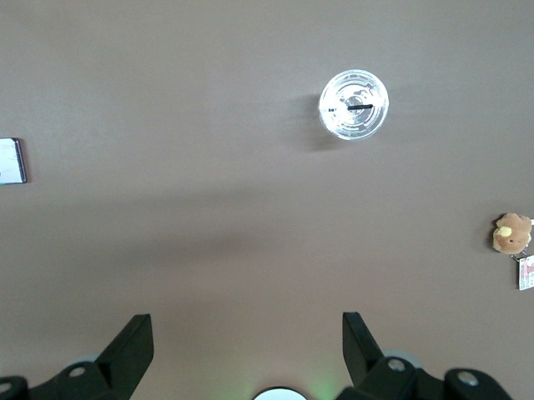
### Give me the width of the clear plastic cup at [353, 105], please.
roughly 0.094 m

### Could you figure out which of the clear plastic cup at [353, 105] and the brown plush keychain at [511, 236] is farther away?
the brown plush keychain

